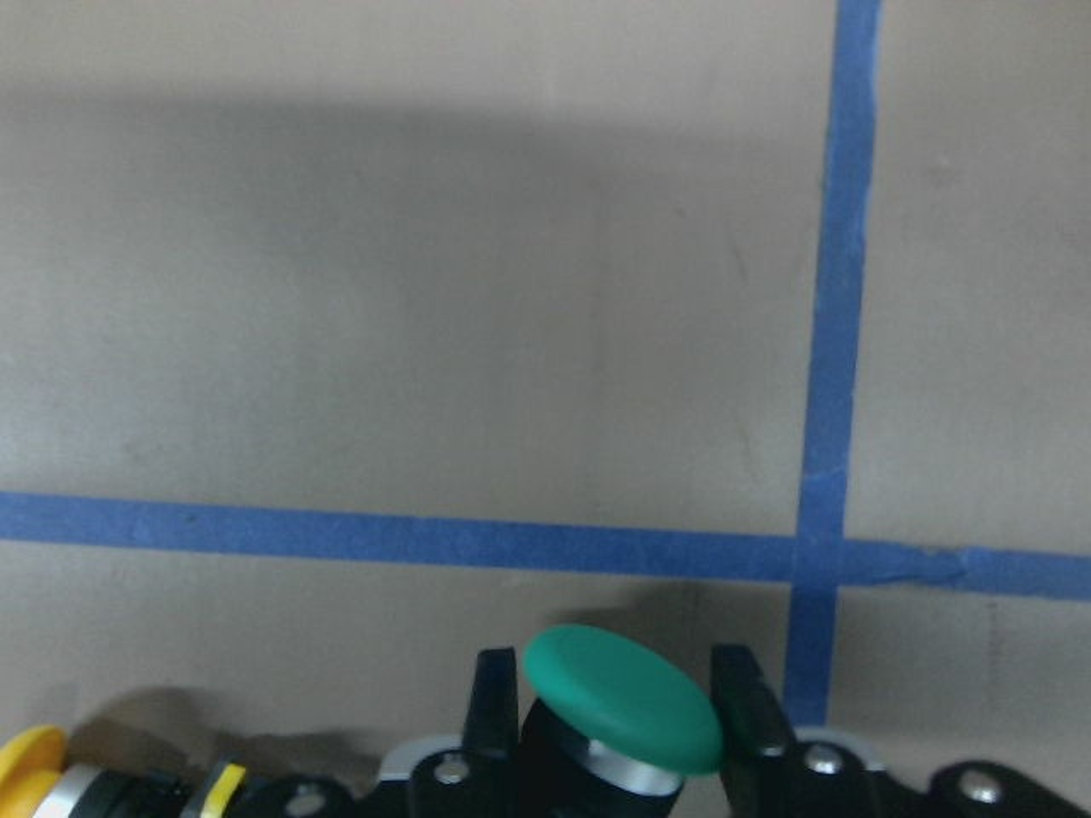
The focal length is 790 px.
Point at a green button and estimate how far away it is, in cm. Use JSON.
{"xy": [600, 680], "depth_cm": 14.0}
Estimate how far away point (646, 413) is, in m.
0.17
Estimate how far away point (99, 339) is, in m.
0.17
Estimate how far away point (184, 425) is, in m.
0.17
